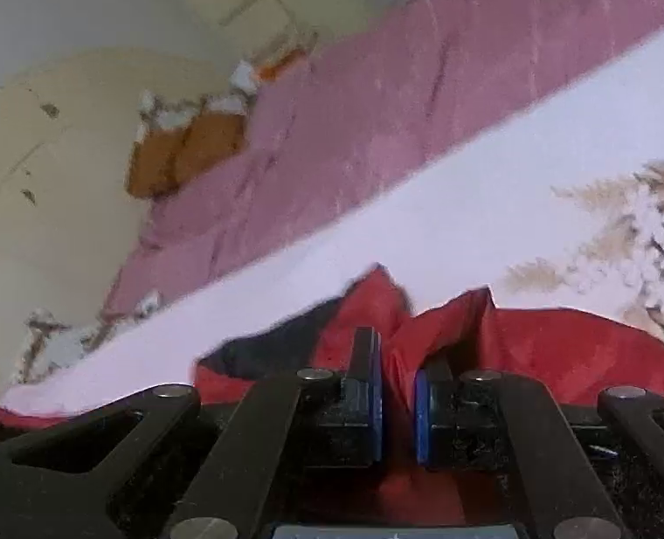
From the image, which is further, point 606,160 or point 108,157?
point 108,157

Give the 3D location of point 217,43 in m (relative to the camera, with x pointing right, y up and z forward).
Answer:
(-0.451, 0.855, 2.378)

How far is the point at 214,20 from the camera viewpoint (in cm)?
239.5

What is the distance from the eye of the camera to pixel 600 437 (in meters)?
0.085

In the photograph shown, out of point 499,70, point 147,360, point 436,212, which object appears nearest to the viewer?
point 436,212

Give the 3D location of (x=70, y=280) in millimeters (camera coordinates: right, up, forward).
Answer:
(-677, -42, 1599)

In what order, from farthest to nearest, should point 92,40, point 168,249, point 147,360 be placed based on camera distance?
point 92,40 → point 168,249 → point 147,360

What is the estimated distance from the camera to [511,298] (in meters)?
0.367

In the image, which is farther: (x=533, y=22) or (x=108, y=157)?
(x=108, y=157)

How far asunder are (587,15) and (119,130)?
4.614 feet

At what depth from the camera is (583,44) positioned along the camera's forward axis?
906 mm

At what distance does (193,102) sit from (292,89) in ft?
1.132

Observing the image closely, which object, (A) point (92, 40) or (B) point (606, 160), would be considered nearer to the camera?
(B) point (606, 160)

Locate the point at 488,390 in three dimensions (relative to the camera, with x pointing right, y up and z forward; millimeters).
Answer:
(24, -19, 99)

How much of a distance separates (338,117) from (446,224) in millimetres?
1082

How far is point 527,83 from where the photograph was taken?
0.960 meters

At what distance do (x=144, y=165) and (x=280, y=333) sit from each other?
1506mm

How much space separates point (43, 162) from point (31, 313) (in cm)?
42.0

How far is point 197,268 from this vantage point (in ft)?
4.780

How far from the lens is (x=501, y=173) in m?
0.445

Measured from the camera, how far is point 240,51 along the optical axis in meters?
2.448

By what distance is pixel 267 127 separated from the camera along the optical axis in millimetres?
1774

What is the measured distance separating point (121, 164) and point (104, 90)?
248 mm
